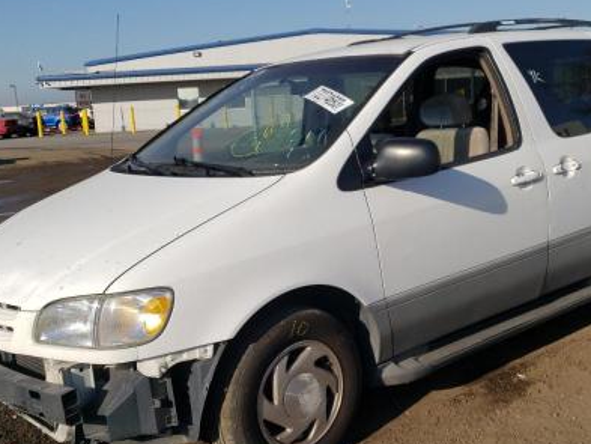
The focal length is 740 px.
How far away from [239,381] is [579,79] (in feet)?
9.53

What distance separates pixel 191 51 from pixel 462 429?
139 feet

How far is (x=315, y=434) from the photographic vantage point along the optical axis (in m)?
3.29

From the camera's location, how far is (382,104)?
11.6ft

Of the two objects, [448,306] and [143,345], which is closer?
[143,345]

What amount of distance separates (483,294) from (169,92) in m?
41.1

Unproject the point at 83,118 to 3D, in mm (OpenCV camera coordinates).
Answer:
(-12364, -6060, 44517)

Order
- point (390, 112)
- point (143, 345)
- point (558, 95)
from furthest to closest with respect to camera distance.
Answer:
point (558, 95) → point (390, 112) → point (143, 345)

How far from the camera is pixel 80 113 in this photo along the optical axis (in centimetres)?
4760

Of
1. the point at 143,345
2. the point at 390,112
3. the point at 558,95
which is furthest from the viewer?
the point at 558,95

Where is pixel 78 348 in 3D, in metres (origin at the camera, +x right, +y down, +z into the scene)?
(-0.82, 0.48, 2.86)

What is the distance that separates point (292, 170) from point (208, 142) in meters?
0.94

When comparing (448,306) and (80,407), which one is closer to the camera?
(80,407)

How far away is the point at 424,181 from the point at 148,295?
143cm

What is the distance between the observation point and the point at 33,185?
16.5 metres

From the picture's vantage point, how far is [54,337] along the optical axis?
2906 millimetres

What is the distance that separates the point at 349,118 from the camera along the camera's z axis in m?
3.47

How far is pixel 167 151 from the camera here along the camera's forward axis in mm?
4207

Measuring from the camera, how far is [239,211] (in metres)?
3.06

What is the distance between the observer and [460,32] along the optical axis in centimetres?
424

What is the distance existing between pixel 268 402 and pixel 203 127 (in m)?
1.79

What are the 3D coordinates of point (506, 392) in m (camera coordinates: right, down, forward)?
(1.15, 0.93, 3.91)
